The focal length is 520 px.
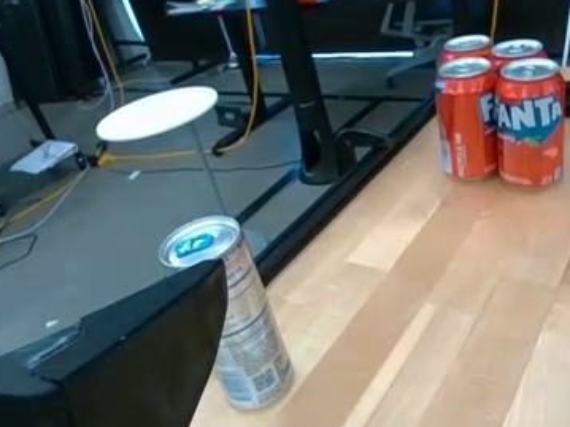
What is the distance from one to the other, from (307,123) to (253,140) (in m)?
0.82

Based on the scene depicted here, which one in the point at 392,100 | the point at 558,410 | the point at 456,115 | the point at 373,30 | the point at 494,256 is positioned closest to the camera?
the point at 558,410

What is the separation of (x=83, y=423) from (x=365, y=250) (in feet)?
1.46

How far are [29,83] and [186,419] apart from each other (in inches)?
212.83

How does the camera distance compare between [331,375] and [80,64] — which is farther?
[80,64]

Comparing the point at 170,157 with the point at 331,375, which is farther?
the point at 170,157

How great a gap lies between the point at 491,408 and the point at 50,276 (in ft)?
8.37

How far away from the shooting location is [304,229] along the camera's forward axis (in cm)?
54.1

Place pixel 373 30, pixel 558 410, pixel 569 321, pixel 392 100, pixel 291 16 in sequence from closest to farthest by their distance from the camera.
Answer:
pixel 558 410
pixel 569 321
pixel 291 16
pixel 392 100
pixel 373 30

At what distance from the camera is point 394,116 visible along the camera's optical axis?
125.69 inches

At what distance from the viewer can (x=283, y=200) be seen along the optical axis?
2.58 metres

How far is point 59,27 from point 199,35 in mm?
1226

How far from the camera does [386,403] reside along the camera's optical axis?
13.73 inches

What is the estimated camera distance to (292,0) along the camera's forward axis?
7.780 feet

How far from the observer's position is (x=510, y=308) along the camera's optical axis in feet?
1.26

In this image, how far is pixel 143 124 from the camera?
1791 millimetres

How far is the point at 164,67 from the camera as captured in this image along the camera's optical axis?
18.192 feet

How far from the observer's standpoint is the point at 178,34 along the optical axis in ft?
17.46

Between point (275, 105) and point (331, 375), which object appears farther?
point (275, 105)

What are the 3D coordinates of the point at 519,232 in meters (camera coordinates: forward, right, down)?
(0.459, 0.220, 0.018)

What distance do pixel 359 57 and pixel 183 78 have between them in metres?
1.77

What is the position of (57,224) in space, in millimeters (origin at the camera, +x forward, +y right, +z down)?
(3038, -1251, 58)

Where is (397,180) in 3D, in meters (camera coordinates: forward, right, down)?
(0.594, 0.133, -0.039)
